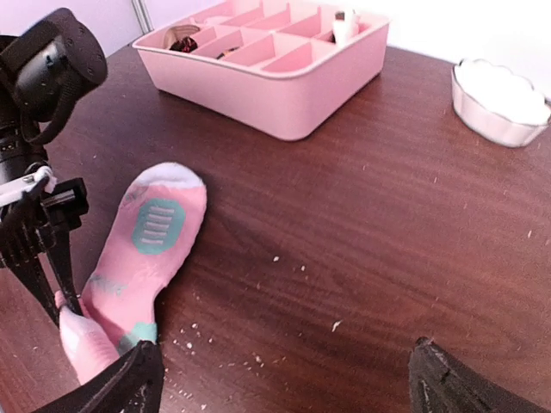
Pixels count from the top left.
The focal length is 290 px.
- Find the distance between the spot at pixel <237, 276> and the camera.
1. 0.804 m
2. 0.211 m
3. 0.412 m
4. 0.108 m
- 2.
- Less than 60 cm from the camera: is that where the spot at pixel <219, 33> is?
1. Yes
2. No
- 1.
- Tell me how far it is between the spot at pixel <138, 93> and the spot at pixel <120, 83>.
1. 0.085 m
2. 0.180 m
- 1.
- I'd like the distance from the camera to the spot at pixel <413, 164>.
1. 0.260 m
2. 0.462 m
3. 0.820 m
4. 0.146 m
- 1.
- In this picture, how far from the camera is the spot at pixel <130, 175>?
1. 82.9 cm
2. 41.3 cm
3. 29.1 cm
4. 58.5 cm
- 3.
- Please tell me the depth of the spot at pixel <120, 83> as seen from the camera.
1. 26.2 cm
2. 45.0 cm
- 2.
